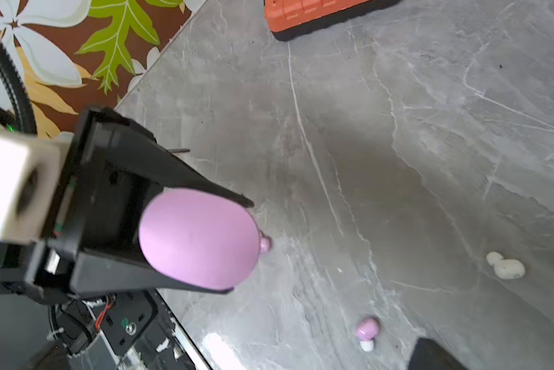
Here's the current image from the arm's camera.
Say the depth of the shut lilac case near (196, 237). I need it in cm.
15.7
